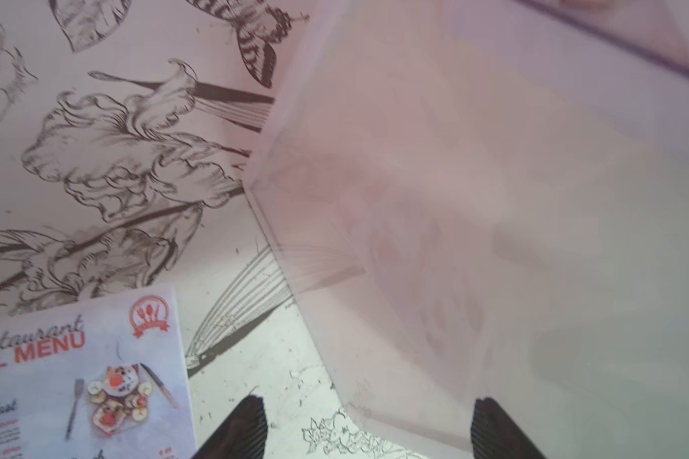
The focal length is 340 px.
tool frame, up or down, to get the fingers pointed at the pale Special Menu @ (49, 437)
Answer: down
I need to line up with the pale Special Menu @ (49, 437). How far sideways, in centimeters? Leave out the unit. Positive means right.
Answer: -17.0
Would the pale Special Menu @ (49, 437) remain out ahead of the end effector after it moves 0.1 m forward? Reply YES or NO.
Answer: NO
